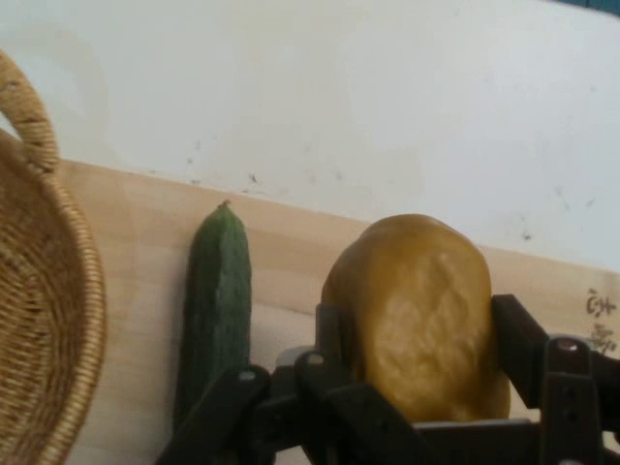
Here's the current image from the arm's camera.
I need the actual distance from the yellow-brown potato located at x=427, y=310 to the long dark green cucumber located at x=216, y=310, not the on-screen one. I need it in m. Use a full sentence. The distance separating the yellow-brown potato located at x=427, y=310 and the long dark green cucumber located at x=216, y=310 is roughly 0.173 meters.
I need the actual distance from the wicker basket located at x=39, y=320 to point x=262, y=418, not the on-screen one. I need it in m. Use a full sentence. The distance separating the wicker basket located at x=39, y=320 and point x=262, y=418 is roughly 0.243 meters.
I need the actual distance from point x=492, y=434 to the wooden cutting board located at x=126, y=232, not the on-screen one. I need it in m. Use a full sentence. The distance separating point x=492, y=434 and the wooden cutting board located at x=126, y=232 is roughly 0.296 meters.
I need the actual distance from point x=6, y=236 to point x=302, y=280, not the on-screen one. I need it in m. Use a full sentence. The distance separating point x=6, y=236 and point x=302, y=280 is roughly 0.170 meters.
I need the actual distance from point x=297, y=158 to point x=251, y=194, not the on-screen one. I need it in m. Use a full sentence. The distance separating point x=297, y=158 and point x=251, y=194 is roughly 0.043 meters.
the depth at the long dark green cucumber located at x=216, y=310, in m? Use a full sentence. The distance from the camera to the long dark green cucumber located at x=216, y=310 is 0.313 meters.
